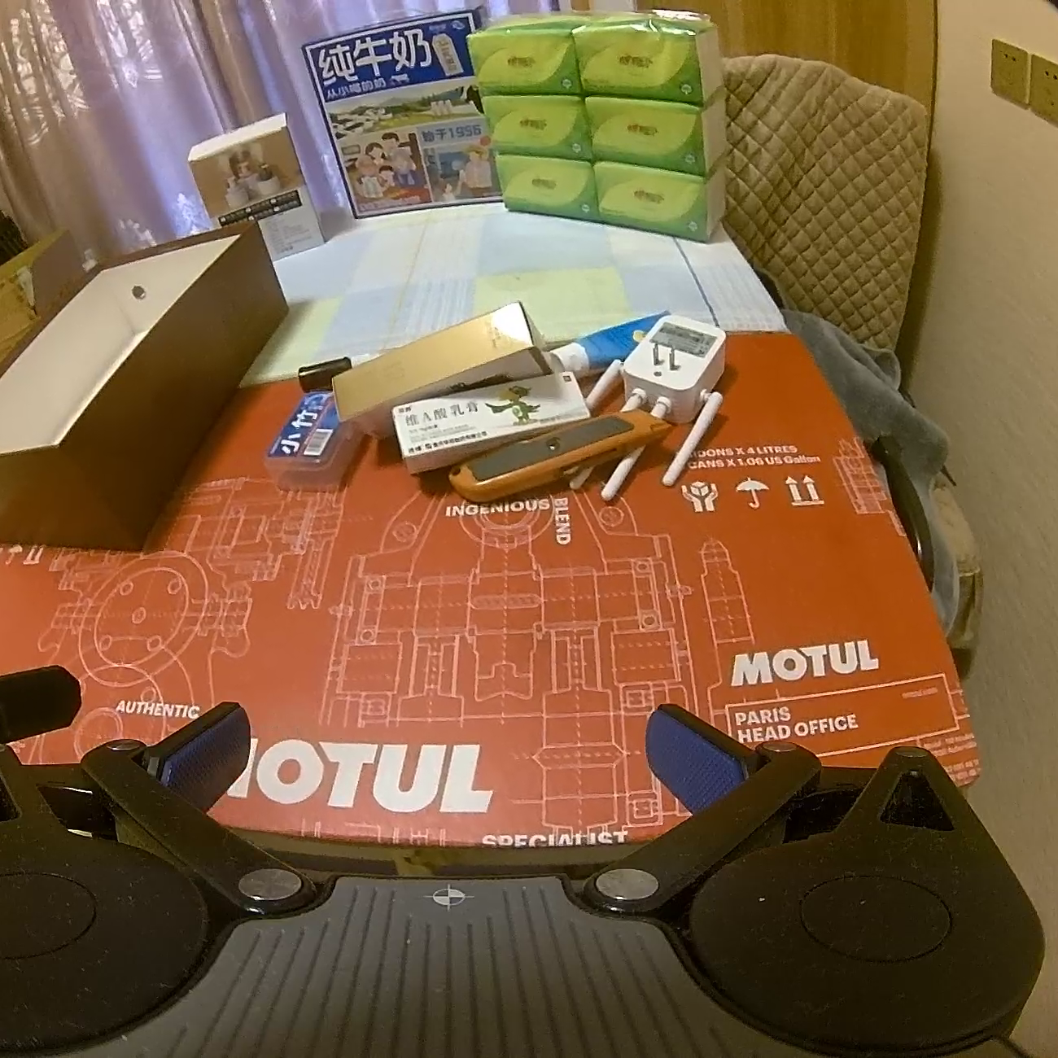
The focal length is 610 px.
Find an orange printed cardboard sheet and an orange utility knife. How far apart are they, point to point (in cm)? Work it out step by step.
Orange printed cardboard sheet: at (442, 670), depth ≈ 33.1 cm
Orange utility knife: at (523, 465), depth ≈ 38.2 cm
Gap in the image plane ≈ 13.1 cm
Depth gap = 38.2 − 33.1 = 5.1 cm
Distance = √(gap in the image plane² + depth gap²) = √(13.1² + 5.1²) = 14.1 cm
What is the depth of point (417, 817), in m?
0.282
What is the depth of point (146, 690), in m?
0.357
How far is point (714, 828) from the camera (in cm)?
6.6
